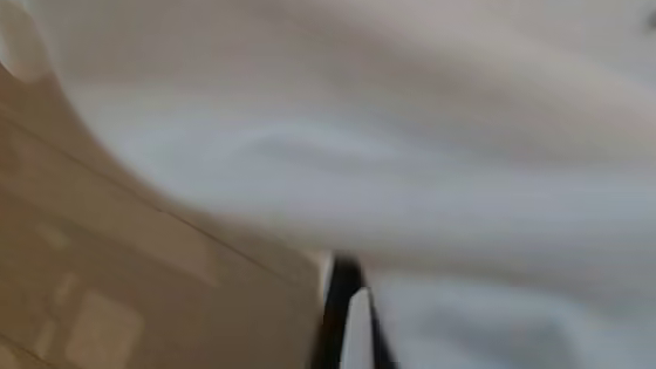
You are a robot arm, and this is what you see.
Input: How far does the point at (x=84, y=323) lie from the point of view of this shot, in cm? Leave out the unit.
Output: 83.3
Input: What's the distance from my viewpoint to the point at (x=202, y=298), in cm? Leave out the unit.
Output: 80.6
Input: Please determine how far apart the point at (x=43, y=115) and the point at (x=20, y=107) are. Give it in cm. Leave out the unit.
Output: 3.1
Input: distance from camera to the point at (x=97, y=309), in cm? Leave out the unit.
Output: 83.0
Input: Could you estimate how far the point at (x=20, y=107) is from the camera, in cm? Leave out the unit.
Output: 84.9
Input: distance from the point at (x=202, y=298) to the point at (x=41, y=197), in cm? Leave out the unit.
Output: 21.5
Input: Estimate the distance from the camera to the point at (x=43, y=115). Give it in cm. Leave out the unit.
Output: 84.0
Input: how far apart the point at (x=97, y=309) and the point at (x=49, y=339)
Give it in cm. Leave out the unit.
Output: 6.8
